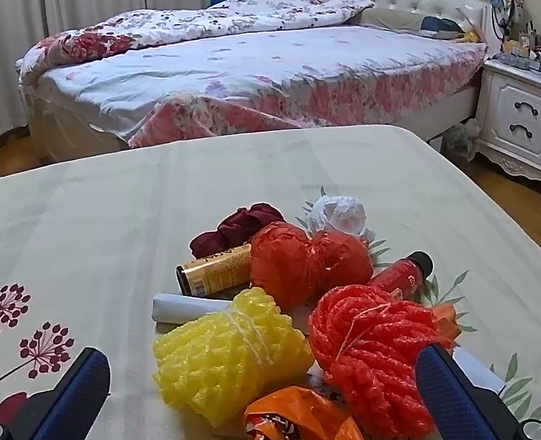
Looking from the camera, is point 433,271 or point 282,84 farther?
point 282,84

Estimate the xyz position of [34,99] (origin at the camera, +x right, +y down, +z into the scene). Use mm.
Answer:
(-1190, -634, 1590)

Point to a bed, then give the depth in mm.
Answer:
(256, 79), 735 mm

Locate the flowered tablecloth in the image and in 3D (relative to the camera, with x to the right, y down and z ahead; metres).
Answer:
[9, 264], at (-0.219, 0.034, 0.262)

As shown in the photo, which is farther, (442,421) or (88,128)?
(88,128)

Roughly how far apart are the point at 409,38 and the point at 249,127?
1325mm

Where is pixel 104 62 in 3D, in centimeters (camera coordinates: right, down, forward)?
(-53.4, -52.0, 107.4)

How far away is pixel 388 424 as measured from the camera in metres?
0.13

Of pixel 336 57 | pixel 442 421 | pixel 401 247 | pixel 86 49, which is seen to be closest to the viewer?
pixel 442 421

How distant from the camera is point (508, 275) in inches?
9.45

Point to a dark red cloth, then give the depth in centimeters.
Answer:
(234, 227), 25.6 centimeters

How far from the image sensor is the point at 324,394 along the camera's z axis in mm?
171

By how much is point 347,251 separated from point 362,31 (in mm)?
1714

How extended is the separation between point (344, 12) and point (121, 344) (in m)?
2.05

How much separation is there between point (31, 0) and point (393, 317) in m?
2.91

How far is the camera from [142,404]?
171 mm

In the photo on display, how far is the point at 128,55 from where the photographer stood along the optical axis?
1.12m

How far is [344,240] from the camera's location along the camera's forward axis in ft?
0.73

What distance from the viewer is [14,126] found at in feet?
7.44

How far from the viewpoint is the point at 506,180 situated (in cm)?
163.2
